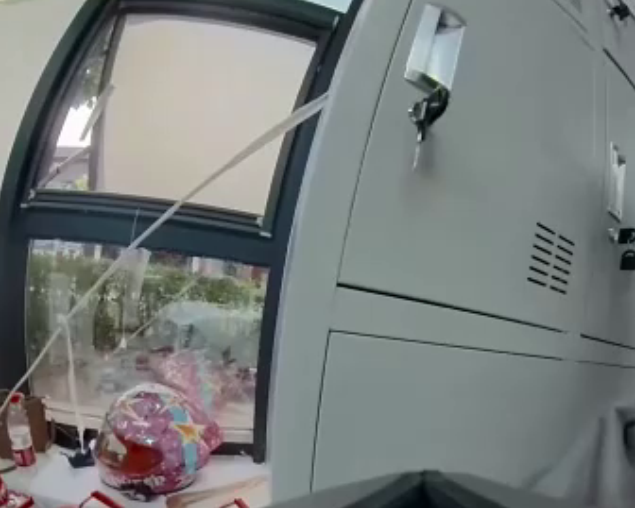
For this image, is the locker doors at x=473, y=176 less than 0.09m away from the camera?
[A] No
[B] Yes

A

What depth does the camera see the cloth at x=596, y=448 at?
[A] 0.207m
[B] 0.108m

B

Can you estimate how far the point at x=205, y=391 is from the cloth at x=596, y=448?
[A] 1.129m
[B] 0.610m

A

